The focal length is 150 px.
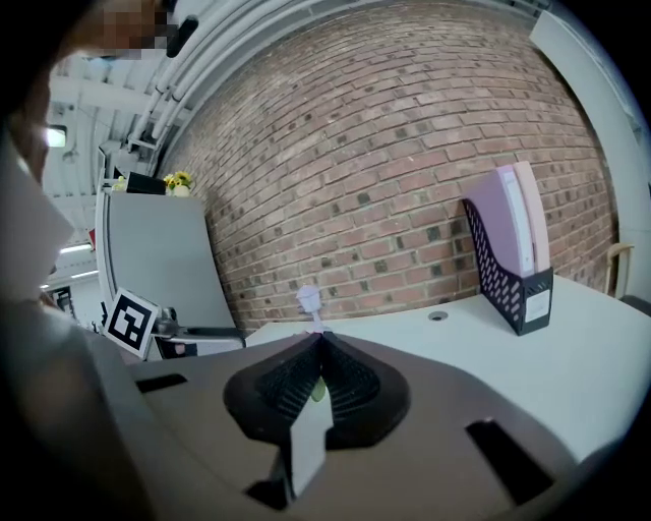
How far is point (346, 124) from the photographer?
0.46 m

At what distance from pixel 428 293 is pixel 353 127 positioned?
645 mm

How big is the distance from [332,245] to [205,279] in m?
0.66

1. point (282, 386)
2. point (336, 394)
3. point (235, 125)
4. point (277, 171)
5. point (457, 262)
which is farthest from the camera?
point (235, 125)

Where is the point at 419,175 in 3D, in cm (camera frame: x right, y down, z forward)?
(29.8, -26.3, 41.4)

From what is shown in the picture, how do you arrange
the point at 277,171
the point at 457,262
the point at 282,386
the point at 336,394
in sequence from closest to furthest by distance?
the point at 282,386
the point at 336,394
the point at 457,262
the point at 277,171

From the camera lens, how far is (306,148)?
0.53m

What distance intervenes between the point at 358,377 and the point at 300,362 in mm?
33

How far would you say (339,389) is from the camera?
8.2 cm

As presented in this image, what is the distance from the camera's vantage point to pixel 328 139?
1.632ft

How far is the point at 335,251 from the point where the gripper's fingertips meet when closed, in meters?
0.45

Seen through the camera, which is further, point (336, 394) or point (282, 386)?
point (336, 394)

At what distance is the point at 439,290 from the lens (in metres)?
0.44

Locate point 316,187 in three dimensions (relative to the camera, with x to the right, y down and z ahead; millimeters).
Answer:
(-36, -259, 540)

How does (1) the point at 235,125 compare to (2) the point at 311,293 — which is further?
(1) the point at 235,125

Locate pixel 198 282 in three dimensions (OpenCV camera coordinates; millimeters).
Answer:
(-625, 122, 622)

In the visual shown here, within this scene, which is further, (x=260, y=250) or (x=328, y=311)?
(x=260, y=250)

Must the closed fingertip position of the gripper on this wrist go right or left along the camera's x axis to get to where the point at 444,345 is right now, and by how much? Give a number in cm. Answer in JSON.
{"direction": "right", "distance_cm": 27.2}

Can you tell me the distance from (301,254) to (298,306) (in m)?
0.23

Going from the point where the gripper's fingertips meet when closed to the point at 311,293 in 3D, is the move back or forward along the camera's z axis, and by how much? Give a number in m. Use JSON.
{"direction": "forward", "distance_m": 0.330}

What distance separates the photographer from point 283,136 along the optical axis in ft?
1.82

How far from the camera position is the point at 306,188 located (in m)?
0.56

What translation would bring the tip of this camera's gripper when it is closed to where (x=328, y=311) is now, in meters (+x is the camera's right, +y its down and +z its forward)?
(0.013, 0.166, 0.492)

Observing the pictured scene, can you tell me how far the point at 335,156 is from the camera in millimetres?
497

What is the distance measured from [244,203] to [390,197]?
2.126 ft

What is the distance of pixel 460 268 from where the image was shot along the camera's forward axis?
0.41m

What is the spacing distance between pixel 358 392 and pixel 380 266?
0.47 meters
